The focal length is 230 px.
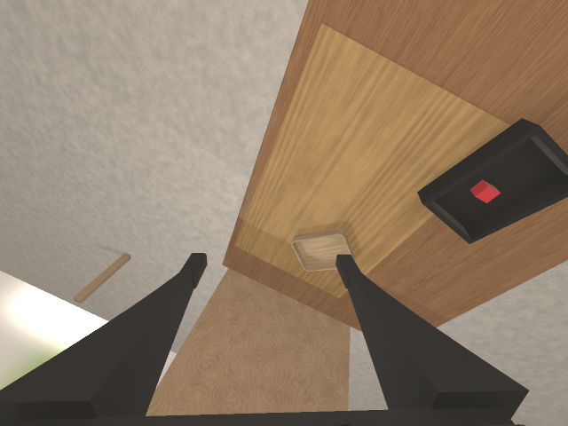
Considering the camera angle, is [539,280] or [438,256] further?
[539,280]

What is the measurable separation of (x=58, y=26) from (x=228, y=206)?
1.388 metres

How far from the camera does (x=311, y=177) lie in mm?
423

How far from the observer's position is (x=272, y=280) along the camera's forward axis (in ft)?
2.086

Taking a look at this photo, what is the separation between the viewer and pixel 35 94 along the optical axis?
1.589m

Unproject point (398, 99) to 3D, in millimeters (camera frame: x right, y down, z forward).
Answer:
(163, -160, 321)

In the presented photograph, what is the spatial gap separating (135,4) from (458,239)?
166.4 centimetres

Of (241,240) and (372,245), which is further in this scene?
(241,240)

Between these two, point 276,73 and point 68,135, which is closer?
point 276,73

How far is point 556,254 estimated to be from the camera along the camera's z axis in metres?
0.388

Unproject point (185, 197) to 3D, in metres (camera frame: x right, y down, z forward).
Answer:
(-0.776, -0.122, 1.777)

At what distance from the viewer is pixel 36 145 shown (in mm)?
1886

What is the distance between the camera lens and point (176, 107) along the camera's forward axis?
1372 millimetres

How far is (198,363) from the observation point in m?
0.700

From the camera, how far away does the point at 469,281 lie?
46.5 cm

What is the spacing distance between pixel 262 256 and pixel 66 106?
6.448ft

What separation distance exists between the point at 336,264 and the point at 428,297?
1.655 ft
